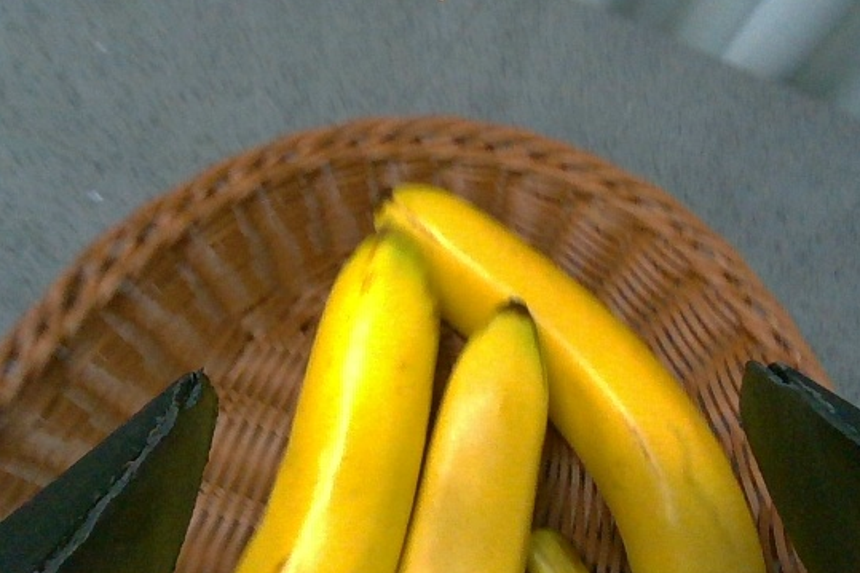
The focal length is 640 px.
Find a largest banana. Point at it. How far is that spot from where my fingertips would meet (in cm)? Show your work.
Where the fingertips would meet: pixel (457, 383), depth ~ 10.0 cm
Largest banana: pixel (323, 551), depth ~ 15.0 cm
Ahead = object depth - fingertip depth = 15.0 - 10.0 = 5.0 cm
Right of the fingertips ~ -2.8 cm
Down from the fingertips ~ 5.1 cm
Straight-line distance = sqrt(ahead**2 + right**2 + down**2) = sqrt(5.0**2 + (-2.8)**2 + 5.1**2) = 7.7 cm
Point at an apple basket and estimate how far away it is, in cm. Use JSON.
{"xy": [213, 280], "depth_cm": 22.4}
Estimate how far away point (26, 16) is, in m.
0.329
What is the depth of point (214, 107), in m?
0.313
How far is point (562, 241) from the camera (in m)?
0.248
